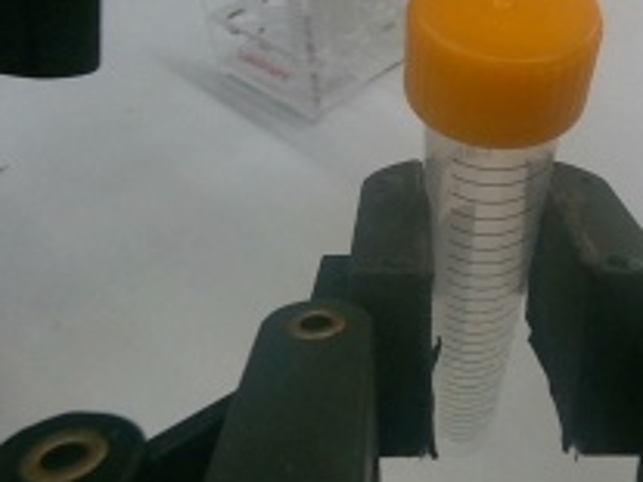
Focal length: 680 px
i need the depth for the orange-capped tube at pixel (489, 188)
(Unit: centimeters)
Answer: Roughly 7.0 centimeters.
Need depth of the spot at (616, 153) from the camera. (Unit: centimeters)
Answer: I'd say 30.7 centimeters.
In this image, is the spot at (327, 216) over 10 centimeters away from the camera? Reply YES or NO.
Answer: YES
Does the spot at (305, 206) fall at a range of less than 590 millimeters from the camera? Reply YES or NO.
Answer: YES
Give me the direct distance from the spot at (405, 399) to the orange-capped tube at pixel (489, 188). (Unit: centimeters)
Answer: It comes to 2.6 centimeters.
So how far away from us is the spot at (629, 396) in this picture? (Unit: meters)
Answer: Around 0.075 meters.
